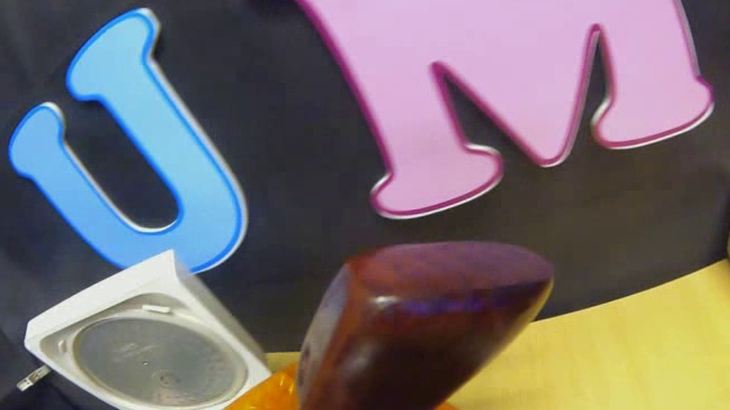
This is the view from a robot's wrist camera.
Comparing the wooden spoon at (407, 339) and the point at (588, 115), the more distant object is the point at (588, 115).
Taking depth into account, the wooden spoon at (407, 339) and the point at (48, 137) are 39.8 cm apart.
The segment joining the point at (600, 235) and the point at (128, 2) has a length of 53.1 cm.
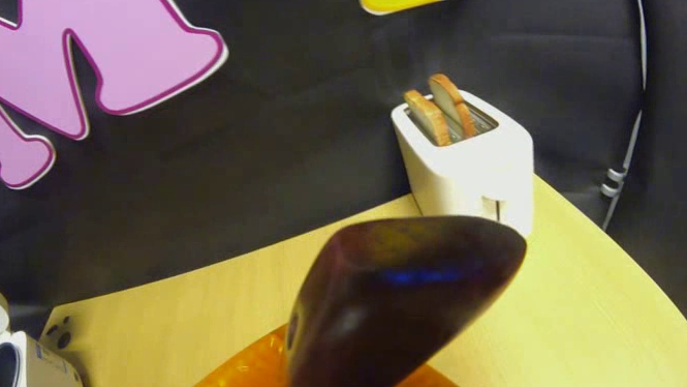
Comparing the toaster at (469, 154) and the wooden spoon at (387, 320), the more distant object is the toaster.
Taking depth into account, the wooden spoon at (387, 320) and the toaster at (469, 154) are 31.1 cm apart.
The segment joining the point at (177, 319) and the point at (527, 22) has a length of 75.7 cm.
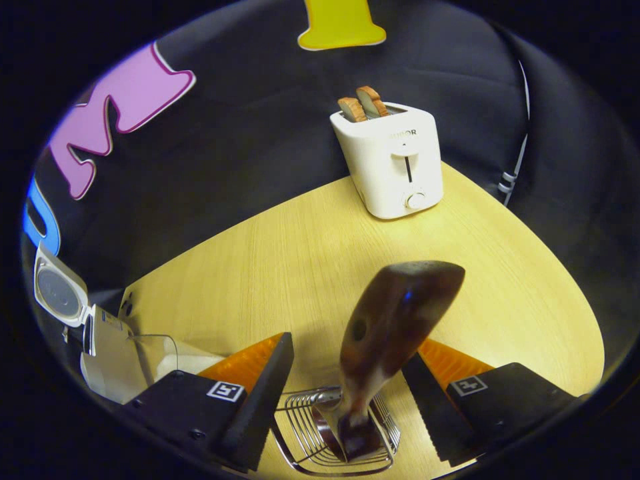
Comparing the white toaster at (393, 160) and the wooden table at (280, 267), the more distant object is the wooden table.
Taking depth into account, the white toaster at (393, 160) and the wooden table at (280, 267) are 24.9 cm apart.
The segment joining the point at (289, 215) and the point at (267, 195) has a length of 7.7 cm.
